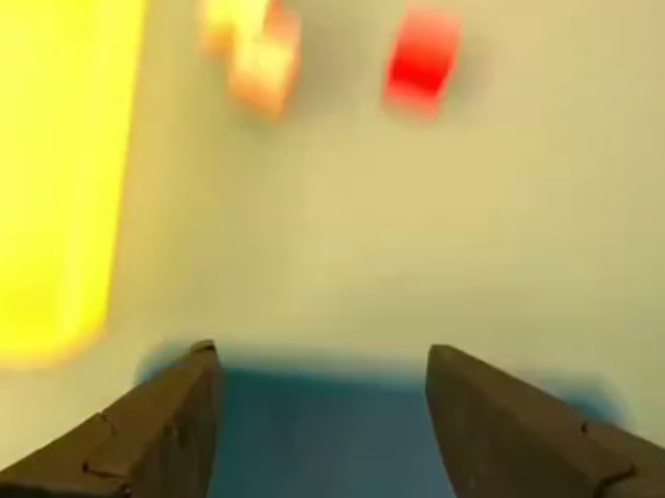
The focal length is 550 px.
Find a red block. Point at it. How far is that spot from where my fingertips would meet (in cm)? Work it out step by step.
Where the fingertips would meet: at (327, 366), depth ≈ 11.0 cm
Red block: at (428, 39), depth ≈ 27.3 cm
Forward = object depth - fingertip depth = 27.3 - 11.0 = 16.3 cm
Right of the fingertips ≈ 6.6 cm
Down from the fingertips ≈ -13.4 cm
Total distance = √(forward² + right² + down²) = √(16.3² + 6.6² + (-13.4)²) = 22.1 cm
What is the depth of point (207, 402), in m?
0.09
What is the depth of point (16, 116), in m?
0.30
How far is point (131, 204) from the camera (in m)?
0.29
